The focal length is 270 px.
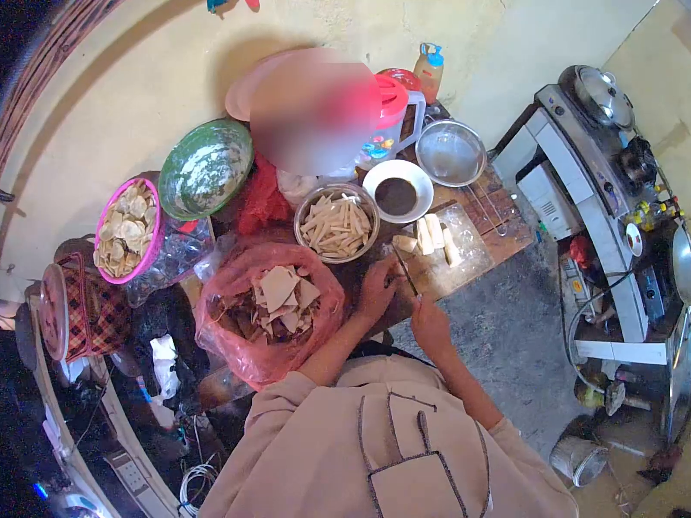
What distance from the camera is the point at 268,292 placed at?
1.606 feet

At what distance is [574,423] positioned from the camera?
1.02 m

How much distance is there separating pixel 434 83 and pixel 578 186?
0.85 m

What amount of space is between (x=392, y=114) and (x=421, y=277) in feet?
1.12

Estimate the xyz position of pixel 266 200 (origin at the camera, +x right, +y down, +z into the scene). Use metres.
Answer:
(-0.173, -0.126, 0.552)

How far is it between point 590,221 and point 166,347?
5.258 feet

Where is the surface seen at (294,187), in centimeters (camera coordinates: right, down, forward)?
(-11.2, -15.2, 54.8)

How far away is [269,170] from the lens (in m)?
0.54

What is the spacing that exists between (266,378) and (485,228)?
610mm

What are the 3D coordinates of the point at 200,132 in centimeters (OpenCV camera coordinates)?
(-35.8, -29.9, 51.8)

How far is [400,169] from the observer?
1.939ft

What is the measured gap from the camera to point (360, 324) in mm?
494

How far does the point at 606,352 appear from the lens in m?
0.93

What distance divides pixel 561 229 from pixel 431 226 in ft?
3.98

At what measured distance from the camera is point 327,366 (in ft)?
1.47

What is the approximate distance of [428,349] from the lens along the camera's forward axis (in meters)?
0.43

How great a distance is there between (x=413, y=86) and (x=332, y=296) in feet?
1.73

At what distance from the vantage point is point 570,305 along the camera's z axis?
3.901 ft
